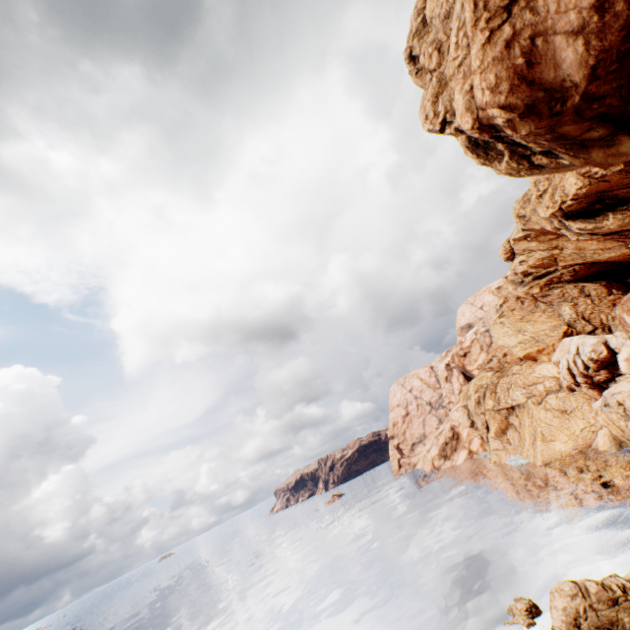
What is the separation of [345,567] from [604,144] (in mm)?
55851

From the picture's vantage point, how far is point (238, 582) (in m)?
68.9

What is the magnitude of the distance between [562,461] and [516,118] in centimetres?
5008

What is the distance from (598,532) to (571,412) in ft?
93.5

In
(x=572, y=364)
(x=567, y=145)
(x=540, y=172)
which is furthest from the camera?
(x=572, y=364)

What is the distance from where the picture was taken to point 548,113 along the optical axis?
12898 mm

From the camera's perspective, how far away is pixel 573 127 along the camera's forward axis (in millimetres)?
13508

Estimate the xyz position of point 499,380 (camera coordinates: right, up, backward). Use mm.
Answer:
(38379, -13612, -65500)

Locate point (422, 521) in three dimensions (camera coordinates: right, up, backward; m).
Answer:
(16.76, -32.06, -48.97)

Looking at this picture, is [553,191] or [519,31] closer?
[519,31]

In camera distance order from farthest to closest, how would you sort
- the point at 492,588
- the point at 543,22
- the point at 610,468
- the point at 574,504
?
the point at 610,468
the point at 574,504
the point at 492,588
the point at 543,22

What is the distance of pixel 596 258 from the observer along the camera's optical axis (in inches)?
1656

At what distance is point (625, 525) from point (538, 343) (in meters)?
37.8

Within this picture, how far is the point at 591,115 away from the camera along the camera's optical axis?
12719 millimetres

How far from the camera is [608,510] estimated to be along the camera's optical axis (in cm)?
2820

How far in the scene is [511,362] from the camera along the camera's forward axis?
69500 millimetres

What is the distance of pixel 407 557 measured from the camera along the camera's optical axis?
3912cm

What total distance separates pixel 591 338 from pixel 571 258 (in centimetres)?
1199

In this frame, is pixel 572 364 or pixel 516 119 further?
pixel 572 364

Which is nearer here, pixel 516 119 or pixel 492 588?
pixel 516 119

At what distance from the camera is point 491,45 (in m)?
13.0

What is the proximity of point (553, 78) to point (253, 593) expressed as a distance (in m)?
76.0

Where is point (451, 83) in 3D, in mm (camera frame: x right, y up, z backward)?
(7392, 12568, -17078)
